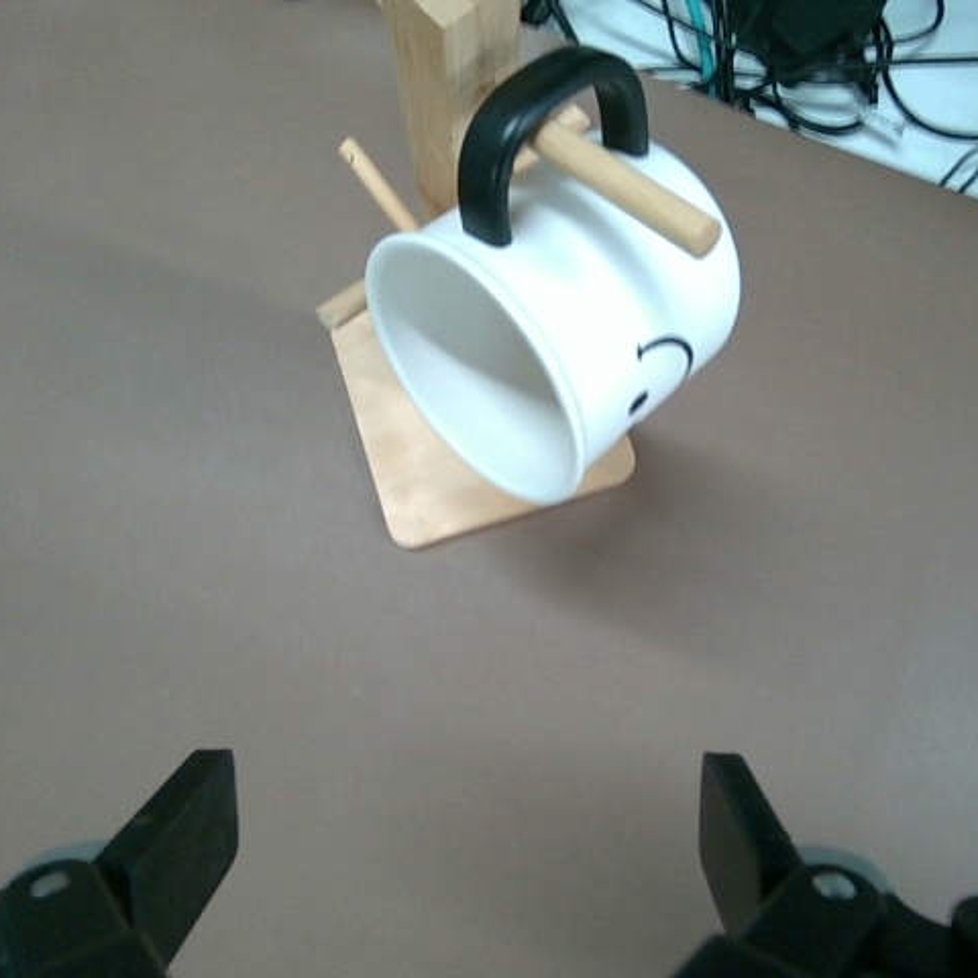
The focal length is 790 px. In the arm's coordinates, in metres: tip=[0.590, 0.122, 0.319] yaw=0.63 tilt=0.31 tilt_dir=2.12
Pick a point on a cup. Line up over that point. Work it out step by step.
Cup: at (536, 345)
Spot straight below the gripper: (492, 714)
Gap right in the image ≈ 0.017 m
Gap up in the image ≈ 0.108 m
Image right, in the arm's axes = (cos(yaw), sin(yaw)) = (cos(0.63), sin(0.63)) = (0.808, 0.589)
Image up, in the arm's axes = (-sin(yaw), cos(yaw)) = (-0.589, 0.808)
Move = gap right × image right + gap up × image up = 0.017 × (0.808, 0.589) + 0.108 × (-0.589, 0.808) = (-0.050, 0.097) m
Goal = tip + move = (0.590, 0.122) + (-0.050, 0.097) = (0.540, 0.219) m
Distance to move = √((-0.050)² + 0.097²) = 0.109 m
Lined up to begin with (within 0.02 m)? 0.109 ≥ 0.02, so no
